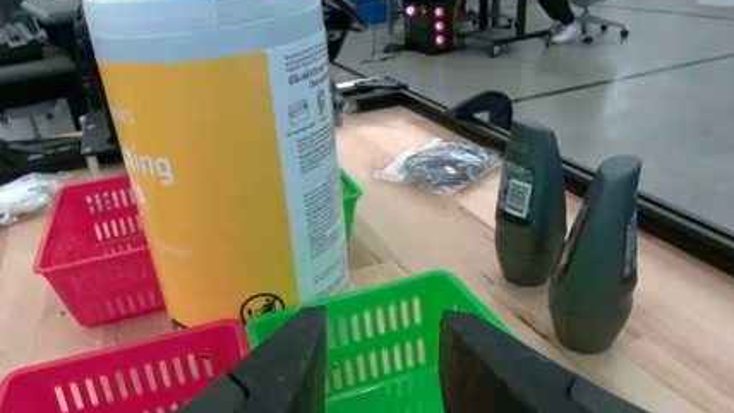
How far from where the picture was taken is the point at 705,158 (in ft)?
9.21

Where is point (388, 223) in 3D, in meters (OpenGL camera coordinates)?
(0.017, -0.015, -0.482)

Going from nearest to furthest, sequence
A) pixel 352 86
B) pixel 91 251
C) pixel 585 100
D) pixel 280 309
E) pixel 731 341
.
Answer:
pixel 280 309 < pixel 731 341 < pixel 91 251 < pixel 352 86 < pixel 585 100

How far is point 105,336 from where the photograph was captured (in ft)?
1.17

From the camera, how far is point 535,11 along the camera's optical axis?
528.6 cm

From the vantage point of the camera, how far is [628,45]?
490.6cm

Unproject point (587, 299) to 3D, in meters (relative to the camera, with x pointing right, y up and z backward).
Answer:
(0.117, -0.050, -0.301)

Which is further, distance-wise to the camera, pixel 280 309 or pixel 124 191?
pixel 124 191

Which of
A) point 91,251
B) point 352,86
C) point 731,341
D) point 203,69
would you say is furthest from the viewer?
point 352,86

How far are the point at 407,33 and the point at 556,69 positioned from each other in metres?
1.27

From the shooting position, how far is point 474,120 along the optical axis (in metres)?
0.67

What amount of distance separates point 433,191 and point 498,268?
0.471ft

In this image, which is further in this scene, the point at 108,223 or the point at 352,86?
the point at 352,86

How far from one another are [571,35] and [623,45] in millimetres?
428

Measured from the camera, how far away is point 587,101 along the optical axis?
3702 millimetres

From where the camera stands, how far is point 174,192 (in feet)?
0.81

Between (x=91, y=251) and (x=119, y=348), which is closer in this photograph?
(x=119, y=348)

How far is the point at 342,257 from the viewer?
1.011 ft

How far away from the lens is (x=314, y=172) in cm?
26.6

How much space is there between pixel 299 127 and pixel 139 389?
15.1 cm

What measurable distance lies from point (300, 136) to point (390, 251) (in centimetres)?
20.4

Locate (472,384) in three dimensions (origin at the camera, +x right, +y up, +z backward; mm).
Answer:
(16, -28, -86)
